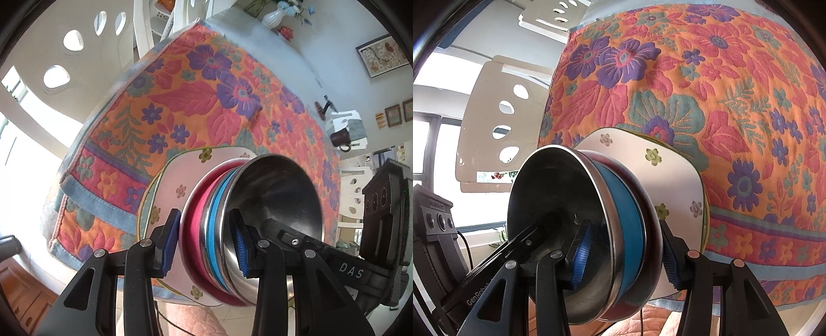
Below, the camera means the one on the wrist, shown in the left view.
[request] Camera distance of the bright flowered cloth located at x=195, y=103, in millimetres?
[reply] 226 mm
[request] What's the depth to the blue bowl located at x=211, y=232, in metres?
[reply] 0.09 m
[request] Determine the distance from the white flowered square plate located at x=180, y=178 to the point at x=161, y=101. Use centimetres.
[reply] 12 cm
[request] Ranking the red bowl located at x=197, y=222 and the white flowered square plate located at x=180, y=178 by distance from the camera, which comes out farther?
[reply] the white flowered square plate
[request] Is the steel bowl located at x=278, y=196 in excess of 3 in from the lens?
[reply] yep
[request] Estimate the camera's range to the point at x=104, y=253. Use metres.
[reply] 0.06 m
